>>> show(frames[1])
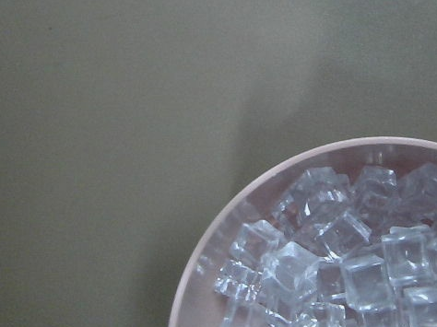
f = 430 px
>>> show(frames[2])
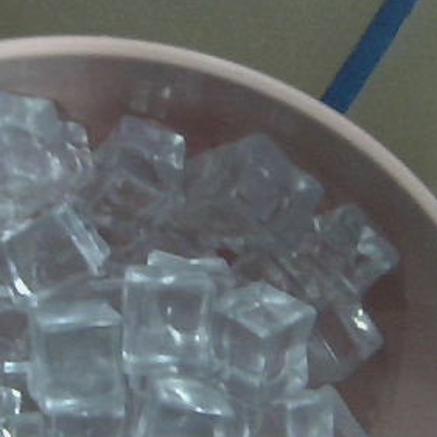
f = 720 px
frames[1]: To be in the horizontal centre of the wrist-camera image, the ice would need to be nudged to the left.
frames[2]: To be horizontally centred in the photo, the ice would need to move right.
